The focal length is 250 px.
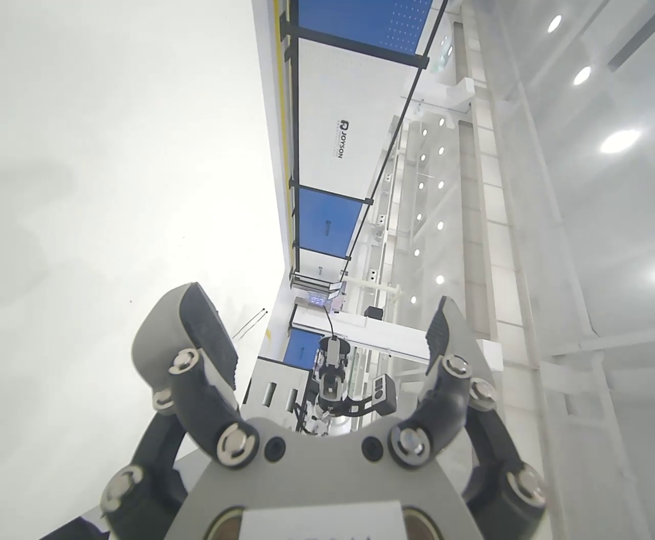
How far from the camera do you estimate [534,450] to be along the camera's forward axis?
280.8cm

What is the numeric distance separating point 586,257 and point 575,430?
81.10 inches

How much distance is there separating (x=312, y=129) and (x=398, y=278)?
438.4cm

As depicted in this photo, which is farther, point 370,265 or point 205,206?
point 370,265

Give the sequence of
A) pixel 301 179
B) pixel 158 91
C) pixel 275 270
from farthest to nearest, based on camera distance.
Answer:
pixel 301 179 > pixel 275 270 > pixel 158 91

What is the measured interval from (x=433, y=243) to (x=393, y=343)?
2.364 m

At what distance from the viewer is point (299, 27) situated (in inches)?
63.56

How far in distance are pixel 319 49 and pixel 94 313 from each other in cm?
228.3

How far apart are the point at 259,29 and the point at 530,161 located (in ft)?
14.541

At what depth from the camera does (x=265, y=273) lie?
69.2 centimetres

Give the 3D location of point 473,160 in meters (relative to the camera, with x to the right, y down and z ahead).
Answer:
(3.039, -2.542, 4.656)

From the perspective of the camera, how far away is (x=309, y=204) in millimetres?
2814

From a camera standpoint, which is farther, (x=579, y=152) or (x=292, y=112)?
(x=579, y=152)

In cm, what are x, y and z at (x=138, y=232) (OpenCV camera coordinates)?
(-17.4, -4.9, 21.5)

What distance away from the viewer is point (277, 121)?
6.199ft

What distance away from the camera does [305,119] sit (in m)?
1.981

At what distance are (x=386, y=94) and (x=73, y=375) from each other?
233.2 centimetres

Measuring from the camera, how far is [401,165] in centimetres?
631.8

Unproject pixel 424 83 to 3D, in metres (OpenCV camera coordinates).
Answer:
(2.045, -4.076, 4.596)

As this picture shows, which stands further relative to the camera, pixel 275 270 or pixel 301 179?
pixel 301 179

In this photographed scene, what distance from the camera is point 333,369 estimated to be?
0.406 metres

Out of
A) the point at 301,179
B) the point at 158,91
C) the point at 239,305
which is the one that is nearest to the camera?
the point at 158,91

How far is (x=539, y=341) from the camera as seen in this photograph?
3128 mm
